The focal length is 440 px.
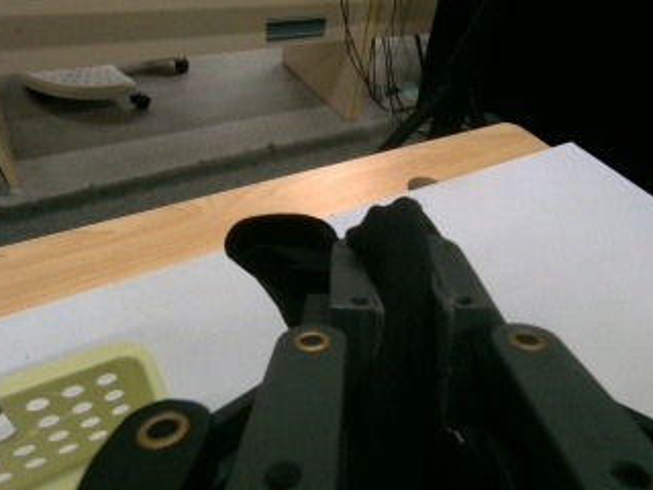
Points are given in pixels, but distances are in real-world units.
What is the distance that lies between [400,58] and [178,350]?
5.906ft

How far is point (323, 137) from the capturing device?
164.3cm

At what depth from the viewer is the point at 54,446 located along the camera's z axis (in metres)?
0.24

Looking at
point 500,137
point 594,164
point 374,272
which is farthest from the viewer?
point 500,137

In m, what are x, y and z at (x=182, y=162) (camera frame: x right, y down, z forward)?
(-0.462, -0.267, 1.446)

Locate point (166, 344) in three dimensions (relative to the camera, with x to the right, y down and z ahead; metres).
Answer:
(-0.114, 0.071, 0.321)

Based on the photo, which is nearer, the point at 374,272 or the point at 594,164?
the point at 374,272

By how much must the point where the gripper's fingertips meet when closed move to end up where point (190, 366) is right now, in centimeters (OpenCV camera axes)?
(-10.8, 7.7, 19.7)

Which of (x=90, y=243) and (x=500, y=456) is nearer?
(x=500, y=456)

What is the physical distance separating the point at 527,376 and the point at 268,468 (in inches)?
1.48

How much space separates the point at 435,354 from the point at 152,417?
4.9cm

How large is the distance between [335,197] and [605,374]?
11.86 inches

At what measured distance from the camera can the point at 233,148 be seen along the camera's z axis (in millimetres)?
1531

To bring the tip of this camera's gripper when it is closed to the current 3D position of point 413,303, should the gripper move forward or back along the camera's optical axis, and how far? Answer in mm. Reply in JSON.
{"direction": "back", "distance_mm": 27}

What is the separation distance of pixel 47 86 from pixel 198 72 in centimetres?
57.7

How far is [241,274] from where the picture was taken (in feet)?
1.22

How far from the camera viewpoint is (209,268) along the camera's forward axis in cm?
37.4

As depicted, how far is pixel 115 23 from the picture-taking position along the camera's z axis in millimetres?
1149

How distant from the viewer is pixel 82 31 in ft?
3.70

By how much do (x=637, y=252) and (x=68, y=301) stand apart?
0.53 m

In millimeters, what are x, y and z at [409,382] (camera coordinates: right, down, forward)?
(15, 25, 78)

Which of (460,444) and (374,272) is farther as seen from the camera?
(374,272)

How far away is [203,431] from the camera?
59 mm

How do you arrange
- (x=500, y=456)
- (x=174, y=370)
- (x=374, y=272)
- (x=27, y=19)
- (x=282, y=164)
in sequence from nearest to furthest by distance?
(x=500, y=456) < (x=374, y=272) < (x=174, y=370) < (x=27, y=19) < (x=282, y=164)

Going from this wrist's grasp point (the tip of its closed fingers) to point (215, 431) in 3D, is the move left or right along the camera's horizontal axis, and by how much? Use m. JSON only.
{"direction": "left", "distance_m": 0.030}

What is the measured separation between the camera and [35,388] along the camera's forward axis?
20.9 centimetres

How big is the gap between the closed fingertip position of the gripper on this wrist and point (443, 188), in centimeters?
40.2
